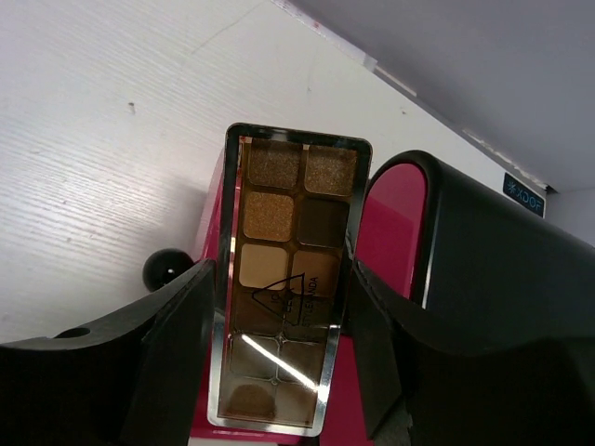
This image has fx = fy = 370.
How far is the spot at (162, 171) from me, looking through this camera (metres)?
0.297 metres

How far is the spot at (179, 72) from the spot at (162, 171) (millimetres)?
89 millimetres

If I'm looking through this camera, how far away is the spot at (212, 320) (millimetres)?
138 millimetres

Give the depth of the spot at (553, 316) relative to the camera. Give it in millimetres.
227 millimetres

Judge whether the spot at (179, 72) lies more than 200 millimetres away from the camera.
Yes

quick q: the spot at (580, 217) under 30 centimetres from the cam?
No

